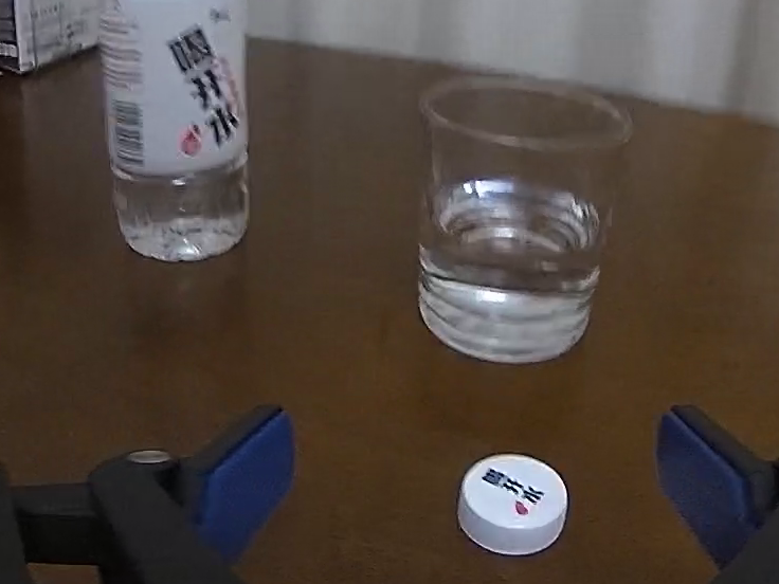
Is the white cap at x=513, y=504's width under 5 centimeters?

yes

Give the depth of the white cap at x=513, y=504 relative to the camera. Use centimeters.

~20.2 centimeters

